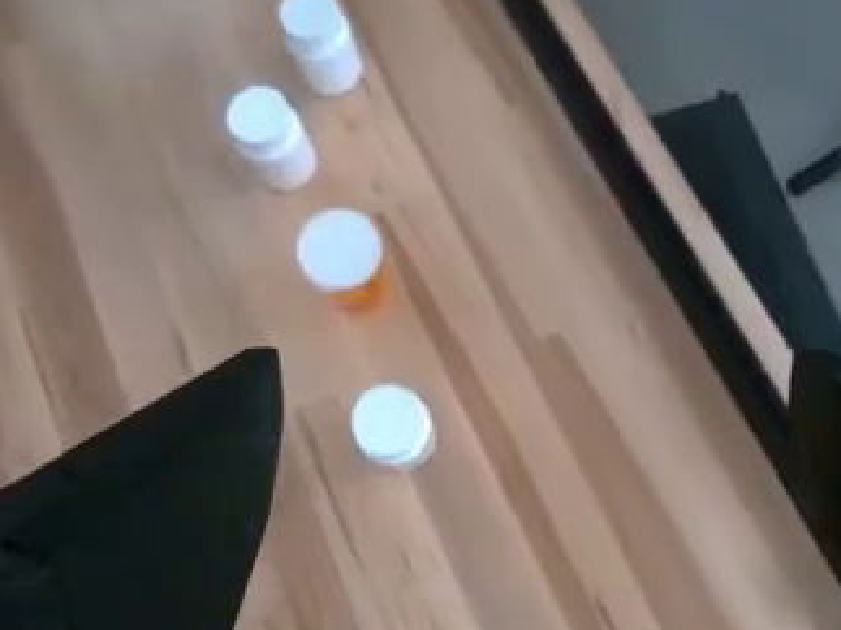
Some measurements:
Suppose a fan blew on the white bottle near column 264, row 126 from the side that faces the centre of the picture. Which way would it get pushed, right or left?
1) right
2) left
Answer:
2)
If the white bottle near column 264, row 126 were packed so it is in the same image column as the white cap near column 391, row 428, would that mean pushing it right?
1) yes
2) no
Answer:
1)
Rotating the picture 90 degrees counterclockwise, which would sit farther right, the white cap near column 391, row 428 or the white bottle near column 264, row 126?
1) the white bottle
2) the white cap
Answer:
2)
